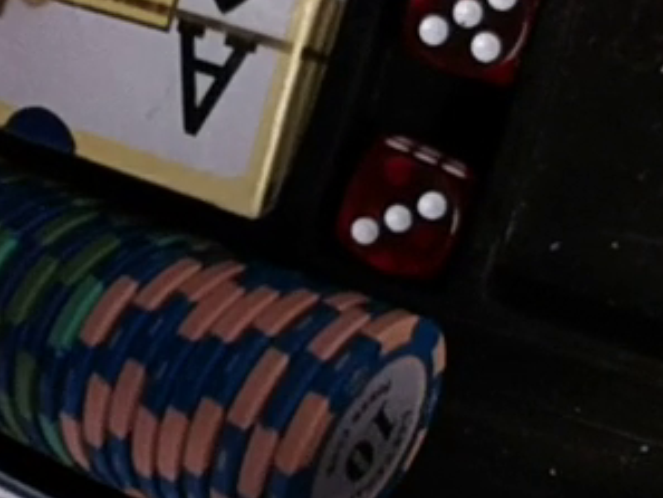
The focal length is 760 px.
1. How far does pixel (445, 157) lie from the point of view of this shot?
10.3 centimeters
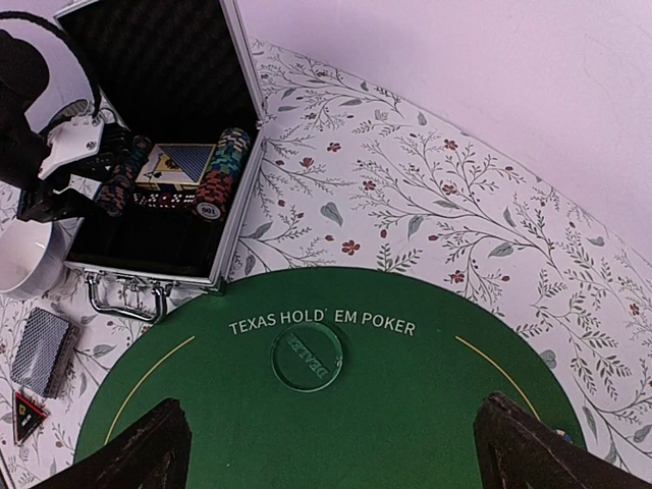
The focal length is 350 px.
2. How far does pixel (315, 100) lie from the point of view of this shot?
46.6 centimeters
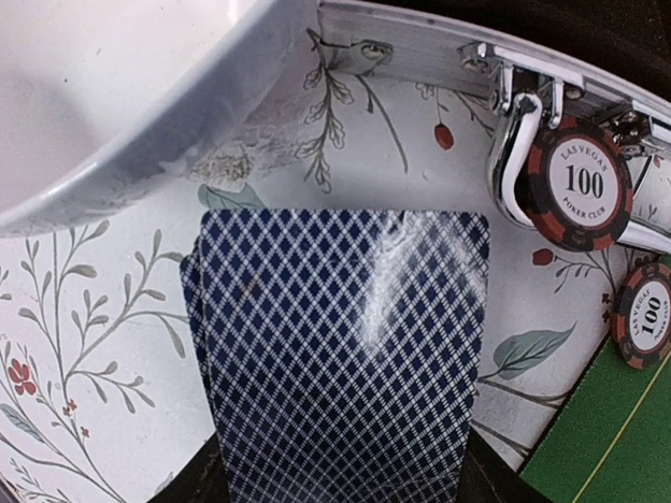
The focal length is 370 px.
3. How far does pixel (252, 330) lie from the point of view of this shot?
6.4 centimeters
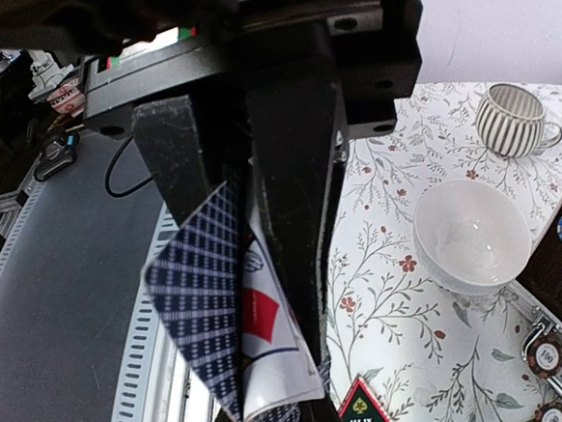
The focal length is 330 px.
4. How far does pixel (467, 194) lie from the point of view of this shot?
29.7 centimeters
